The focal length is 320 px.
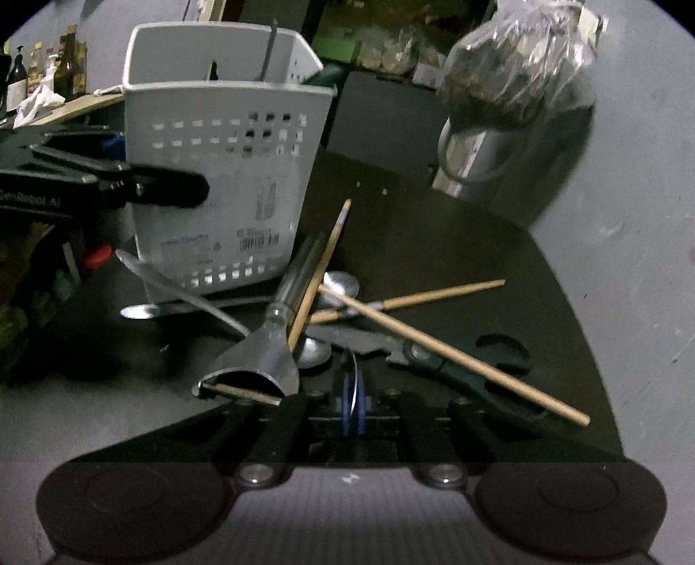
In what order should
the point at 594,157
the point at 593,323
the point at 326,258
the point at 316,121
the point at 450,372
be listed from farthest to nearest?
the point at 594,157
the point at 593,323
the point at 326,258
the point at 450,372
the point at 316,121

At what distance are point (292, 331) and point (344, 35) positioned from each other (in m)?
1.95

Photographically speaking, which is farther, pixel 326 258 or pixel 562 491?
pixel 326 258

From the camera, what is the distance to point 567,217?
40.0 centimetres

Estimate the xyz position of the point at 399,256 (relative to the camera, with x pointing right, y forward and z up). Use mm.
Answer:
(44, 305, 43)

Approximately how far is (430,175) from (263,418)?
1.14m

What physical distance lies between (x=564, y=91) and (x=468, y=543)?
1.626 feet

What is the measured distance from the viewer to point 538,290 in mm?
348

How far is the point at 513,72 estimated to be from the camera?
313 millimetres

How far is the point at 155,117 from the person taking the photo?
0.11 metres

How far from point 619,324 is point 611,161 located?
22.8 cm

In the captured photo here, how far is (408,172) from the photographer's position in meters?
1.07

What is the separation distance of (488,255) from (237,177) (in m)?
0.31

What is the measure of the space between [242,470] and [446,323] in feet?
0.73

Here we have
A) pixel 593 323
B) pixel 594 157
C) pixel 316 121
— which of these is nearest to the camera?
pixel 316 121

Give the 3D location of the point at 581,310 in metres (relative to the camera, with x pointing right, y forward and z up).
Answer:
(0.284, 0.329, -0.010)

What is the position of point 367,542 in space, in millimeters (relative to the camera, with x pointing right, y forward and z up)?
(2, 37, -35)

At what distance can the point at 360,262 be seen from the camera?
281 mm

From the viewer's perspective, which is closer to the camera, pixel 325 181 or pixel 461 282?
pixel 461 282

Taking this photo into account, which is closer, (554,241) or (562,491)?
(562,491)

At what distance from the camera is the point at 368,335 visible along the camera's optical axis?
0.21 meters

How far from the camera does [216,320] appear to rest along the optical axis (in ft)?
0.63

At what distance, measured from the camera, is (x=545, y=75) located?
29.3cm
